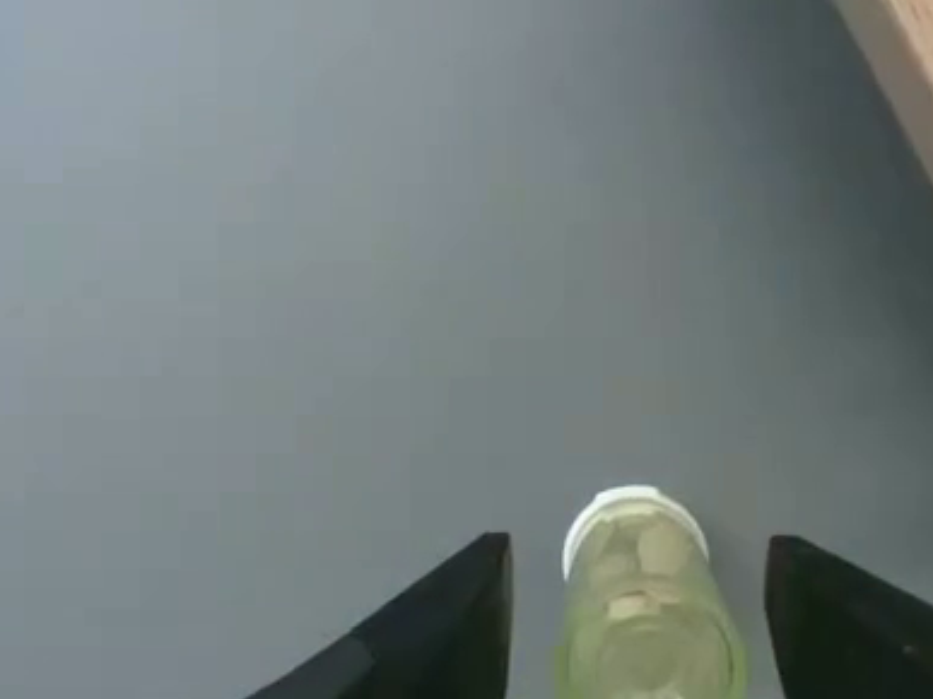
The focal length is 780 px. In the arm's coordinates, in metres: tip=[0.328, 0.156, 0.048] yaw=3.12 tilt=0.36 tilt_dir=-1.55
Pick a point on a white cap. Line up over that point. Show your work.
White cap: at (637, 492)
Spot straight below the gripper: (631, 539)
Gap right in the image ≈ 0.001 m
Gap up in the image ≈ 0.009 m
Image right, in the arm's axes = (cos(yaw), sin(yaw)) = (cos(3.12), sin(3.12)) = (-1.000, 0.022)
Image up, in the arm's axes = (-sin(yaw), cos(yaw)) = (-0.022, -1.000)
Move = gap right × image right + gap up × image up = 0.001 × (-1.000, 0.022) + 0.009 × (-0.022, -1.000) = (-0.001, -0.009) m
New position = tip + move = (0.328, 0.156) + (-0.001, -0.009) = (0.327, 0.147) m
Distance to move = √((-0.001)² + (-0.009)²) = 0.009 m
Already lined up (within 0.02 m)? 0.009 < 0.02, so yes
